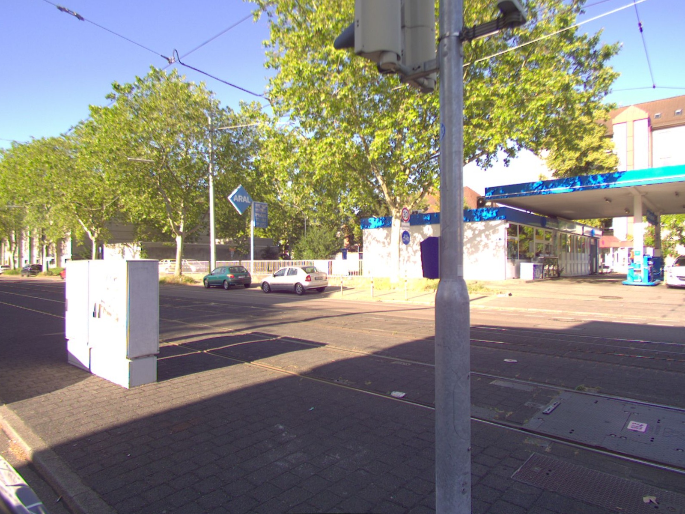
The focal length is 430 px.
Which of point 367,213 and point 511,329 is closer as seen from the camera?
point 511,329

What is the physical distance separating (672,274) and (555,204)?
757cm

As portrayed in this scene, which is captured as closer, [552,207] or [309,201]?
[552,207]

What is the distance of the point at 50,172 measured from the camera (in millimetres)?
42825

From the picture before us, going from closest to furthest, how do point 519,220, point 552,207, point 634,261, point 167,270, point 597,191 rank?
point 597,191
point 519,220
point 552,207
point 167,270
point 634,261

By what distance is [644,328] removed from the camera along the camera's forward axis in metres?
8.95

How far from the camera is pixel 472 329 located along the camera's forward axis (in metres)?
8.60

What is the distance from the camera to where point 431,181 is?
20.1m

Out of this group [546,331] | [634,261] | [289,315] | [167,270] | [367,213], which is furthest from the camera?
[367,213]

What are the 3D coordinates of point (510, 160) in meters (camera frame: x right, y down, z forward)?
(8.12, -4.53, 20.78)

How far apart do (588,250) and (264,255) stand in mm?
35815

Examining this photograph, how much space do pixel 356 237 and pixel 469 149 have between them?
189 ft

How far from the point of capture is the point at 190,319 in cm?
1041

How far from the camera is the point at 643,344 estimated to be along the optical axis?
6.85 meters

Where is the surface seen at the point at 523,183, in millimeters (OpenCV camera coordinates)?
(9264, -3667, 21941)

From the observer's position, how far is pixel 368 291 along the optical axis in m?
21.3

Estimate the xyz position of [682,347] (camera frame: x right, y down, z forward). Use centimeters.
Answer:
(526, 136, 667)

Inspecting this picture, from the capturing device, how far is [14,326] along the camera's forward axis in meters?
9.64

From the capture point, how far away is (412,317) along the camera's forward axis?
10.9 metres

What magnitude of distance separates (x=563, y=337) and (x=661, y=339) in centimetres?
156

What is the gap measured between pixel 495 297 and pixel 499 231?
21.7 ft

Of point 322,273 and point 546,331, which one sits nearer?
point 546,331

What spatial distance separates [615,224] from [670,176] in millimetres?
37466
